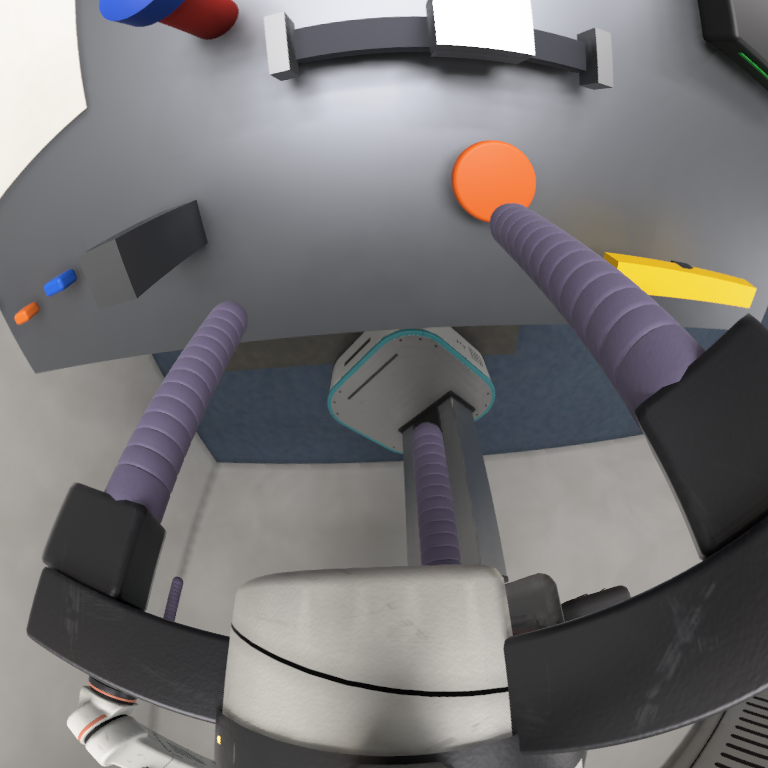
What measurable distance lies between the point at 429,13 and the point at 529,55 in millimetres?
78

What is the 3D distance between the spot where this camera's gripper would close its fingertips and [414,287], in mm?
213

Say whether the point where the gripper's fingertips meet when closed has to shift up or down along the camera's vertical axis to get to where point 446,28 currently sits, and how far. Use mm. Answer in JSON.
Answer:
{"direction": "up", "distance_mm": 212}

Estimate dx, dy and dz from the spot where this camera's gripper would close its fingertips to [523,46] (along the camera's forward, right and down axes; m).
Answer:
(-0.013, 0.095, -0.209)

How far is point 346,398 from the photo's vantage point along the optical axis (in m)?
1.12

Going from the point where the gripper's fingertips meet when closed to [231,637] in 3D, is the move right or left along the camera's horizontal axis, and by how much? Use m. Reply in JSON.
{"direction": "left", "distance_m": 0.027}

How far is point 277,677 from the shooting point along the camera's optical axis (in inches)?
1.13

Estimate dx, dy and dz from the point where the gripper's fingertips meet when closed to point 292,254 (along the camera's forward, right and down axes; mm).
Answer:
(170, -94, -109)

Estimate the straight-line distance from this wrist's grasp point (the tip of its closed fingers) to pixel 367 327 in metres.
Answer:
0.23

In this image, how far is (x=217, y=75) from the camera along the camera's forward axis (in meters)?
0.18

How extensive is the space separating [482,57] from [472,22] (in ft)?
0.12

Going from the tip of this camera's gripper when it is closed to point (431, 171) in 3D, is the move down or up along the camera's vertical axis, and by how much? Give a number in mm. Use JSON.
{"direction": "up", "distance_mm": 170}

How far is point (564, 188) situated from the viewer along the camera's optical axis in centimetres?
25.4

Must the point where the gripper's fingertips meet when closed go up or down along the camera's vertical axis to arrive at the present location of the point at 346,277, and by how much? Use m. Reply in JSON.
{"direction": "up", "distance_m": 0.087}

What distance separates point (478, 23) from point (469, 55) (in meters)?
0.03

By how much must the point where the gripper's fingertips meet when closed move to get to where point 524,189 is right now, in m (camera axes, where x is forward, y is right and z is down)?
(0.093, 0.120, -0.145)

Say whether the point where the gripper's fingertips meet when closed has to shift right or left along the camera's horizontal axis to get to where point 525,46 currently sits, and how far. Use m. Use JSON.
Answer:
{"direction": "right", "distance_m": 0.096}

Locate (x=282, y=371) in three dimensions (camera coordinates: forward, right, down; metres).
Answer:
(1.378, -0.438, -0.054)

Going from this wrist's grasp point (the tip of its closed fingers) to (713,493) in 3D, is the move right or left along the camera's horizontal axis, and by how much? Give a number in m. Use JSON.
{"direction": "right", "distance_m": 0.036}

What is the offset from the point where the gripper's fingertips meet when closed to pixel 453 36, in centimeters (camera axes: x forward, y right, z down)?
(-1.2, 4.5, -20.7)
